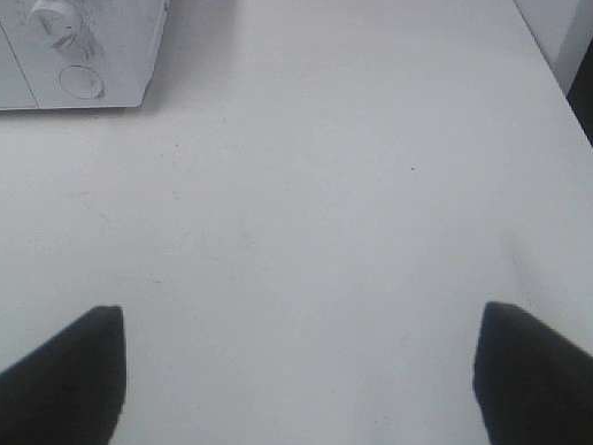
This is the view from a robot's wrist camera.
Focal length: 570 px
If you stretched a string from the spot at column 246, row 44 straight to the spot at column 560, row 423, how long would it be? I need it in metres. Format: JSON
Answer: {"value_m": 0.575}
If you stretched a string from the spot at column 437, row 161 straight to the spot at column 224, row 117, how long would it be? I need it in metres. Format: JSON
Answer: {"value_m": 0.198}
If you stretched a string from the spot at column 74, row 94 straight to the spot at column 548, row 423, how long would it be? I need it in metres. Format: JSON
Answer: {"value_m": 0.498}
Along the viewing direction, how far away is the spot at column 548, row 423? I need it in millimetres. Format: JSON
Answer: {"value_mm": 93}
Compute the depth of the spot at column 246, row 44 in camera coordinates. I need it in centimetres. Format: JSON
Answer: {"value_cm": 61.1}
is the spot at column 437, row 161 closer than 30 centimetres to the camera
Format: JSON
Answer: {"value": false}
